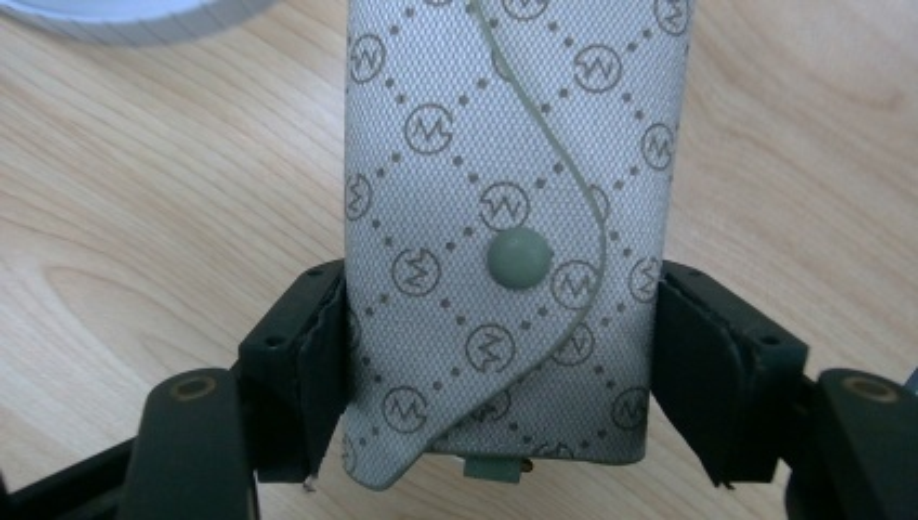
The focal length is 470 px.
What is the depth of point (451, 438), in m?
0.09
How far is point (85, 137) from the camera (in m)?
0.16
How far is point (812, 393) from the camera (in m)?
0.07
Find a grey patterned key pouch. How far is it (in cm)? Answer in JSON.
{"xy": [514, 94], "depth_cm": 7.5}
